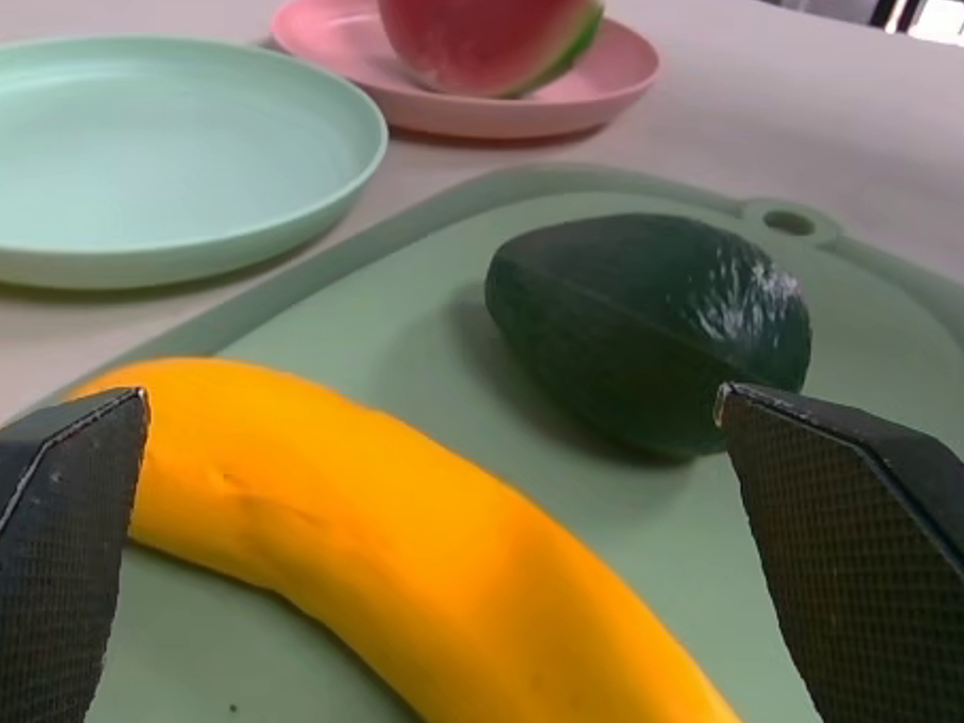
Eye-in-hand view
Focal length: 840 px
In the camera's frame, with x right, y down, z forward, what is the (x, y, z) position of the banana in cm? Answer: (3.1, 5.2, 11.7)
Along the camera axes (x right, y down, z forward), how far is the dark green avocado from the camera in each direction? Give signed values in cm. Answer: (6.1, -0.6, 18.9)
